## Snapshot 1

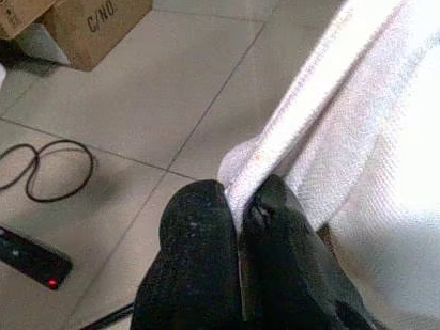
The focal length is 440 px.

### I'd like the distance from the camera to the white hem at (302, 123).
3.0 inches

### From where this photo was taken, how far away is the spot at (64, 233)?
35.2 inches

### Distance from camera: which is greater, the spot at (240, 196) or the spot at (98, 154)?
The spot at (98, 154)

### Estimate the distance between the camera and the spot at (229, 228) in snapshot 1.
2.9 inches

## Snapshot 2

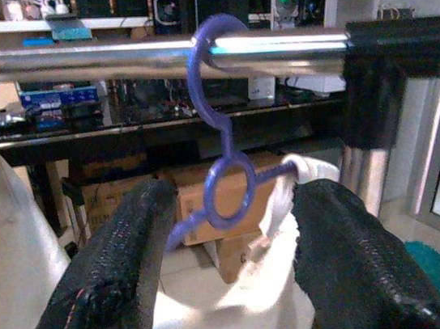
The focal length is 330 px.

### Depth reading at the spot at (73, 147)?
35.0 inches

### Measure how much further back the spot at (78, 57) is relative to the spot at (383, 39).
1.2 inches

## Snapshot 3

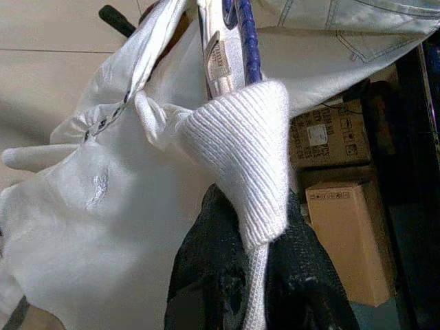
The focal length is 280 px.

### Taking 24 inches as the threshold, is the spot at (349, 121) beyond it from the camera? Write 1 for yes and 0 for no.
1

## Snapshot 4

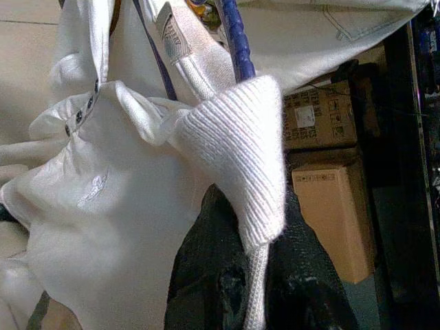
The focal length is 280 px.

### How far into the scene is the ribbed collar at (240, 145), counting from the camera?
2.4 inches

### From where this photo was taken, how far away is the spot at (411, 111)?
31.4 inches

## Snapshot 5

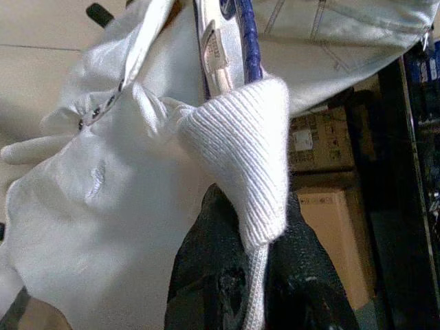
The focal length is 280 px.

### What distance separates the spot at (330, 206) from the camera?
40.9 inches

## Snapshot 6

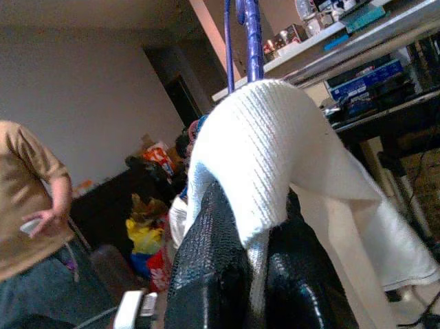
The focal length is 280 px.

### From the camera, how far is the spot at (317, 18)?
51.3 inches

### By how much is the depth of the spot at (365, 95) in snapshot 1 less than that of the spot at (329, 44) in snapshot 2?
2.5 inches

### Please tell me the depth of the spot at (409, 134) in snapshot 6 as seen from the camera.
40.8 inches

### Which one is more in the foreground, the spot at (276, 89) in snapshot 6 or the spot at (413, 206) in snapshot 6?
The spot at (276, 89) in snapshot 6

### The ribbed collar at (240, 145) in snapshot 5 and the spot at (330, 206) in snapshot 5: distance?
42.4 inches

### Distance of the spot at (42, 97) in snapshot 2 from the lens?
46.5 inches

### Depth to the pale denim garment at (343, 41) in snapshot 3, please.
19.7 inches

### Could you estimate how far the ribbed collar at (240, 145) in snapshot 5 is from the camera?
2.4 inches

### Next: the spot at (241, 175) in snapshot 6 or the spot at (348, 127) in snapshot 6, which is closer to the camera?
The spot at (241, 175) in snapshot 6

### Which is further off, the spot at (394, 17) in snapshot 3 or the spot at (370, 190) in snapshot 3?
The spot at (370, 190) in snapshot 3

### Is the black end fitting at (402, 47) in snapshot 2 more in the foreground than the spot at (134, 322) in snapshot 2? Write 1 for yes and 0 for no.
0

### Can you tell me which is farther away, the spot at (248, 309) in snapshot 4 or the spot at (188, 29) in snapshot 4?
The spot at (188, 29) in snapshot 4

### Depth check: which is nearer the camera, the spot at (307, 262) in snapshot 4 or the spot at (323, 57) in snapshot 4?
The spot at (307, 262) in snapshot 4

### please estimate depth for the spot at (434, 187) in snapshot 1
3.4 inches

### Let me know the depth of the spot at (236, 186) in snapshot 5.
2.4 inches

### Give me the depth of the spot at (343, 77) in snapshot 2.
5.7 inches

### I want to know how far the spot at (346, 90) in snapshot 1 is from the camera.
3.1 inches

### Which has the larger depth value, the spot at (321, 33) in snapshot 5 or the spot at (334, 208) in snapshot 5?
The spot at (334, 208) in snapshot 5

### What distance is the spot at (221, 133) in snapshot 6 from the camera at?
2.6 inches

